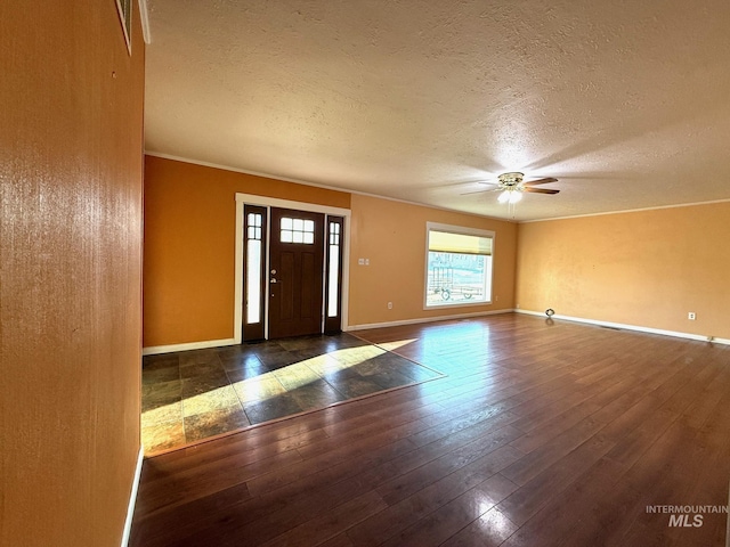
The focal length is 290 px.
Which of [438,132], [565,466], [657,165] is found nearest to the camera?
[565,466]

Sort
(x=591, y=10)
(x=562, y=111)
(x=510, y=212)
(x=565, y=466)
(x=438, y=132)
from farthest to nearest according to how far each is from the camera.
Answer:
(x=510, y=212) → (x=438, y=132) → (x=562, y=111) → (x=565, y=466) → (x=591, y=10)

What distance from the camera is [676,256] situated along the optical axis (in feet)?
17.1

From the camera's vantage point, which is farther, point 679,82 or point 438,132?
point 438,132

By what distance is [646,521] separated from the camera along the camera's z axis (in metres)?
1.44

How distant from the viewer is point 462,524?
139 cm

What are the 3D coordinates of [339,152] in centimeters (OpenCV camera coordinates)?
(-29, -137, 327)

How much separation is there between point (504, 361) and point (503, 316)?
3705mm

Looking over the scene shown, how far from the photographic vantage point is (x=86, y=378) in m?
0.75

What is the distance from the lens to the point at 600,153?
2.97m

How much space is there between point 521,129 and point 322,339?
3671 millimetres

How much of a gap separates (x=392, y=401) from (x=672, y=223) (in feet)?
20.6

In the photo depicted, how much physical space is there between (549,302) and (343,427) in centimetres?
672

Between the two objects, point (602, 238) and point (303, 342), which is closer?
point (303, 342)

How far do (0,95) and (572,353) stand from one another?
5.23m

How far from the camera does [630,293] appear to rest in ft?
18.8

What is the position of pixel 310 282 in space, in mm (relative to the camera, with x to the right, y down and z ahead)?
(-881, 139, 4703)

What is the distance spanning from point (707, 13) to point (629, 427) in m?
2.62

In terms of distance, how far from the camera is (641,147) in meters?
2.80

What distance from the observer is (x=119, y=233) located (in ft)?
3.69

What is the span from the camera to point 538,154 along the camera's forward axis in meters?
3.08

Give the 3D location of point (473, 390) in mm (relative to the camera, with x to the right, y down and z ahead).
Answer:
(1062, 1140, 2820)

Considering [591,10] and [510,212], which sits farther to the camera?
[510,212]
